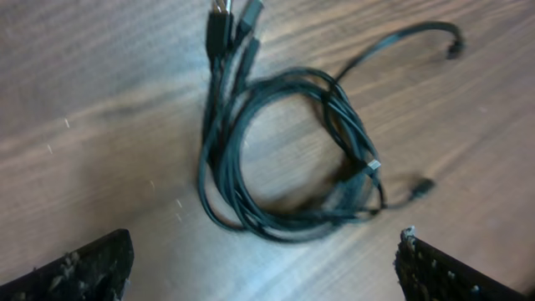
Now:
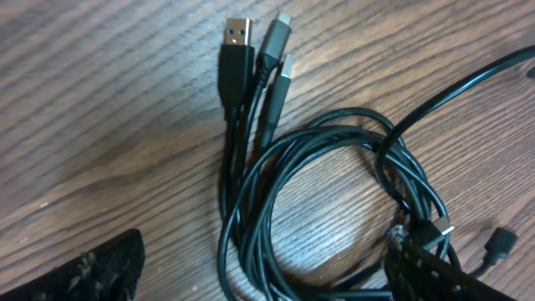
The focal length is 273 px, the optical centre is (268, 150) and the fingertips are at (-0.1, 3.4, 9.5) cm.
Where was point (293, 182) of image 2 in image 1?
[259, 124]
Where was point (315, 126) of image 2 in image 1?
[278, 79]
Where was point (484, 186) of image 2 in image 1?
[413, 145]
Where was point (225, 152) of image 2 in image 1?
[207, 95]
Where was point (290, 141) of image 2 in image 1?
[258, 87]
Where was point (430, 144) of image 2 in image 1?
[370, 105]
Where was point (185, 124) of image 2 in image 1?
[179, 71]
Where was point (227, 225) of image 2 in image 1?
[206, 152]
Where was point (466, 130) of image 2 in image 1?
[399, 97]
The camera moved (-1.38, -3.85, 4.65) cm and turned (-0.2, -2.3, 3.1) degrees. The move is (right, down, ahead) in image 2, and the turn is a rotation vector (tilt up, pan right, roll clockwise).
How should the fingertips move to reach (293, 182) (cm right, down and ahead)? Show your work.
Same point in image 1: (259, 124)
Lens distortion: small
With the camera's turn undone = (259, 124) rotated by (0.2, 2.3, -3.1) degrees = (269, 123)
Parallax in y = 123 - 182 = -59 px
Pixels from centre = 123 - 150 = -27 px
Depth = (focal length * move down - pixels from centre * move ahead) / parallax = (273 * (-3.85) - (-27) * 4.65) / (-59) = (-1051.05 - (-125.55)) / (-59) = -925.5 / (-59) = 15.7 cm
Right of the camera = (x - centre x) * depth / focal length = (293 - 268) * 15.7 / 273 = 1.4 cm
Down from the camera = (y - centre y) * depth / focal length = (182 - 150) * 15.7 / 273 = 1.8 cm
Offset = (right, down, depth) - fingertips = (1.4, 1.8, 15.7) - (-0.1, 3.4, 9.5) = (1.5, -1.6, 6.2) cm
Between the fingers? no
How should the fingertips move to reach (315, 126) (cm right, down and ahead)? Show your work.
Same point in image 1: (278, 79)
Lens distortion: small
With the camera's turn undone = (278, 79) rotated by (0.2, 2.3, -3.1) degrees = (285, 77)
Parallax in y = 77 - 126 = -49 px
Pixels from centre = 77 - 150 = -73 px
Depth = (focal length * move down - pixels from centre * move ahead) / parallax = (273 * (-3.85) - (-73) * 4.65) / (-49) = (-1051.05 - (-339.45)) / (-49) = -711.6 / (-49) = 14.5 cm
Right of the camera = (x - centre x) * depth / focal length = (315 - 268) * 14.5 / 273 = 2.5 cm
Down from the camera = (y - centre y) * depth / focal length = (126 - 150) * 14.5 / 273 = -1.3 cm
Offset = (right, down, depth) - fingertips = (2.5, -1.3, 14.5) - (-0.1, 3.4, 9.5) = (2.6, -4.7, 5.0) cm
Between the fingers? no
